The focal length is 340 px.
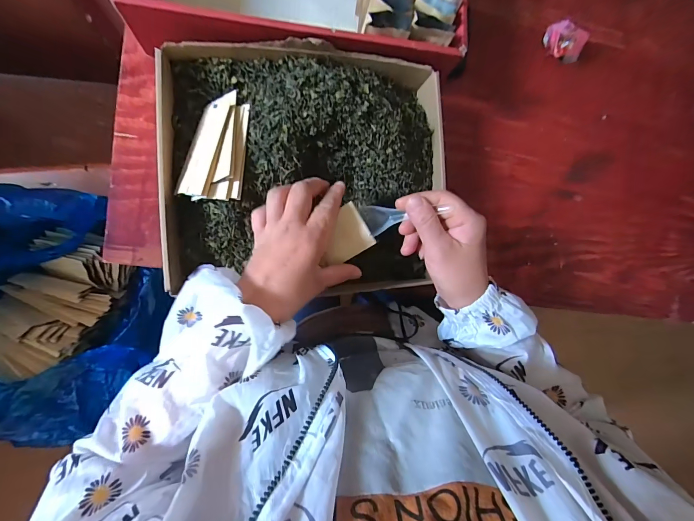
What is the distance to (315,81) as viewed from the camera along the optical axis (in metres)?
0.371

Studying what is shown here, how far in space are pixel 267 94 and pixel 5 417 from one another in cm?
51.1

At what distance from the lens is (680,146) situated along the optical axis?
1.896 feet

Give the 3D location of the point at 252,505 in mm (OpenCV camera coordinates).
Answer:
(-54, 141, 195)

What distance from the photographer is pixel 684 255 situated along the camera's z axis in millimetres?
566

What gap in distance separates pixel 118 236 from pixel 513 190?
0.569 m

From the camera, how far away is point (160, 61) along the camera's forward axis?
0.361m

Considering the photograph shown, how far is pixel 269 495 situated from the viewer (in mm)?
196

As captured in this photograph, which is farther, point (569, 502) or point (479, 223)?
point (479, 223)

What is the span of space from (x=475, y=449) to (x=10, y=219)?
1.712 feet

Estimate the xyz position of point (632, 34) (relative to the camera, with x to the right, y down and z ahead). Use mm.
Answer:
(500, -394, 587)

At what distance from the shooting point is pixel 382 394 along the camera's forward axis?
267 millimetres

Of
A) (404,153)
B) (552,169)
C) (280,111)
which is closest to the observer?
(280,111)

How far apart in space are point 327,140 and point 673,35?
0.677 m

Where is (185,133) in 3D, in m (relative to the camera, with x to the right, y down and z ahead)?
(-0.187, -0.148, 0.391)

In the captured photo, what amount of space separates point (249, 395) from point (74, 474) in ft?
0.483

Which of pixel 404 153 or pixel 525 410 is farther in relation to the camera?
pixel 404 153

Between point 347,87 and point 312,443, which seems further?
point 347,87

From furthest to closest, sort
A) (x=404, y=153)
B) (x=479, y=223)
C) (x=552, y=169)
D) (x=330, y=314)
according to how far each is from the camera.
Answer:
1. (x=552, y=169)
2. (x=330, y=314)
3. (x=404, y=153)
4. (x=479, y=223)

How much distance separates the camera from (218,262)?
39.8cm

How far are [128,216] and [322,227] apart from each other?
0.893 feet

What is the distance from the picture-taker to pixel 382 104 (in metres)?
0.391

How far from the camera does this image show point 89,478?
0.252 m
